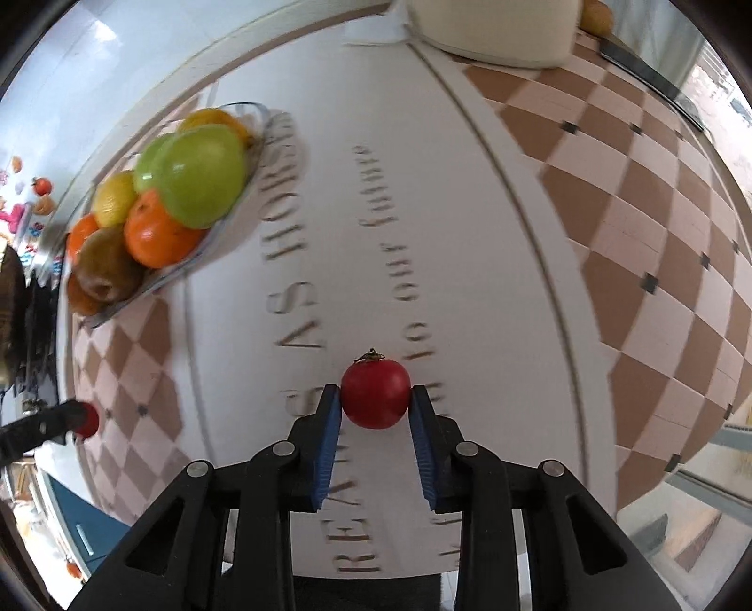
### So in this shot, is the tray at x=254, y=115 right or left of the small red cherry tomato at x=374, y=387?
left

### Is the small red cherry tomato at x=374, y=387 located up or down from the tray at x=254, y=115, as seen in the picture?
down

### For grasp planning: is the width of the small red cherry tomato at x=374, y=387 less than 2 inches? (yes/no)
yes

